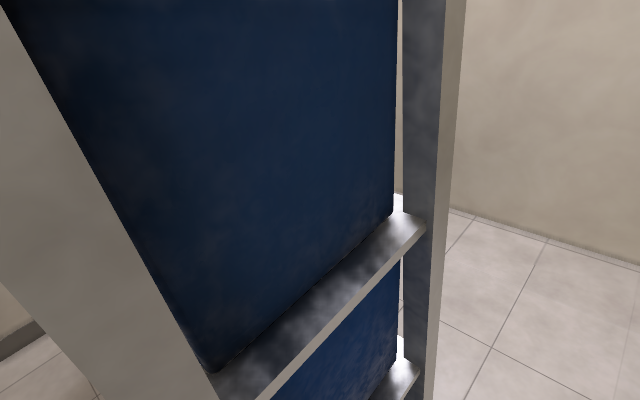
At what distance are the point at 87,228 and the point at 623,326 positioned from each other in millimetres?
2181

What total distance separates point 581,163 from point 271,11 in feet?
6.809

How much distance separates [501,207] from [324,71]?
220.0 centimetres

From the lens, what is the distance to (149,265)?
348 mm

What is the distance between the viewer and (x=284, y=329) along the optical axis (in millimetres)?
527

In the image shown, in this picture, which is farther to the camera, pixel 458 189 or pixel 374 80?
pixel 458 189

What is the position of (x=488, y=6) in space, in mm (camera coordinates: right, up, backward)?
(873, 1003, -1784)

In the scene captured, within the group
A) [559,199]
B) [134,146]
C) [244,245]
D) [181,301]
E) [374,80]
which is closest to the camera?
[134,146]

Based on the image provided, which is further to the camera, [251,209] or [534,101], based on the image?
[534,101]

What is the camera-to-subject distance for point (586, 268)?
1.927 m

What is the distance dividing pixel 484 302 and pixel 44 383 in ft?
7.639

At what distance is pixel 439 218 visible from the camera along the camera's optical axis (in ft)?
2.335

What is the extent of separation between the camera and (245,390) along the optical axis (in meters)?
0.455

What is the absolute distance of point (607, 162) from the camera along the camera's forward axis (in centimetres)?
176.2

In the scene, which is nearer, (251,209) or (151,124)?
(151,124)

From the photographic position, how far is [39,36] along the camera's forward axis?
232mm

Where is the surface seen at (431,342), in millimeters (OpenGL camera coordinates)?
(305, -389, -941)

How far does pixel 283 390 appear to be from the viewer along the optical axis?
0.583m

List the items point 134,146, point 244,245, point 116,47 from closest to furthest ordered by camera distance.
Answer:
point 116,47 → point 134,146 → point 244,245

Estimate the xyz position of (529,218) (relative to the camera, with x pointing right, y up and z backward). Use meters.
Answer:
(1.329, -0.117, -2.185)

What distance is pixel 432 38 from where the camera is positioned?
520 mm

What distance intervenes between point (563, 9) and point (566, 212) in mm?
1091

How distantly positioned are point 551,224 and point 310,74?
2.229 meters
